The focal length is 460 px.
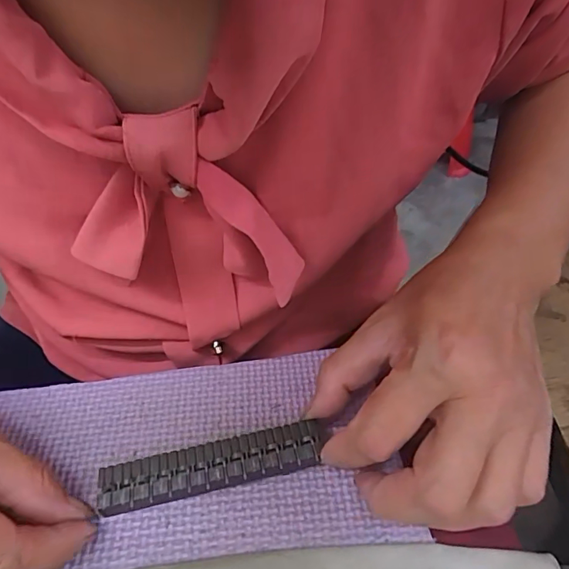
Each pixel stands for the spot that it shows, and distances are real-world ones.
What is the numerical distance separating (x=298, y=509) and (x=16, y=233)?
19.8 centimetres

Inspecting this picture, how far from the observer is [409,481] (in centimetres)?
15.7

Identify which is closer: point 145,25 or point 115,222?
point 145,25

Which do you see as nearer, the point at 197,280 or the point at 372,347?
the point at 372,347

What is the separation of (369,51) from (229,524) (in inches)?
8.10

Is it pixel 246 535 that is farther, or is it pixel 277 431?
pixel 277 431

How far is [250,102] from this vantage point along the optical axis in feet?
0.569

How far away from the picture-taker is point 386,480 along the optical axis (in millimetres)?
166

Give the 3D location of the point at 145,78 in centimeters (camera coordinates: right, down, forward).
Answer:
(-5.9, -8.7, 19.5)

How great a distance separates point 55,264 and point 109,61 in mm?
114

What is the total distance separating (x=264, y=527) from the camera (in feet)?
0.631

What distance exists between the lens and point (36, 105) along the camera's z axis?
182 millimetres

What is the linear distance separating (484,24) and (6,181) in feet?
0.768

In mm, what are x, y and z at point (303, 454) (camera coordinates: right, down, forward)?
(8, 74, 201)

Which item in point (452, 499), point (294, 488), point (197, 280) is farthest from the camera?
point (197, 280)

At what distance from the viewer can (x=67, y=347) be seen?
1.035 feet

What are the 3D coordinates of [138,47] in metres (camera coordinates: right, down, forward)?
(-0.059, -0.097, 0.187)

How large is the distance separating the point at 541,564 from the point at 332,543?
0.082 metres

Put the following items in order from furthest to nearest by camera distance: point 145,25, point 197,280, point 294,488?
point 197,280, point 294,488, point 145,25

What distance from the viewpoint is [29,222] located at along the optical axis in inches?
9.44

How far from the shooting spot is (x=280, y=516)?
195mm

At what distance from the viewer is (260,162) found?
0.212 m

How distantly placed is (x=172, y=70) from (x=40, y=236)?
0.117 metres
